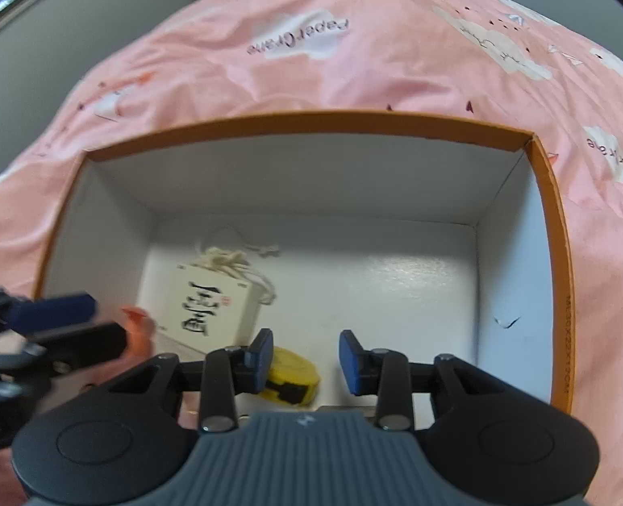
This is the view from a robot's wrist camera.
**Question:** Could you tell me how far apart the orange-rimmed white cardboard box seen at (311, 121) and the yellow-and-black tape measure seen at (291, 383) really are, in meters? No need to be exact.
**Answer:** ~0.13 m

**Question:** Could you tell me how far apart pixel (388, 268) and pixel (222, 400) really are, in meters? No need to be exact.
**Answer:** ~0.17 m

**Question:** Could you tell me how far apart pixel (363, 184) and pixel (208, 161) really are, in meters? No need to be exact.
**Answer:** ~0.10 m

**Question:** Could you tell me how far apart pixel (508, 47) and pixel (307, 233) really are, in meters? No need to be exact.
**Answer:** ~0.54 m

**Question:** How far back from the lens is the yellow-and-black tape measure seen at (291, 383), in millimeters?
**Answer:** ~146 mm

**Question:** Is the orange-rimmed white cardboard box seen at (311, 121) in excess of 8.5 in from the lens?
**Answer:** No

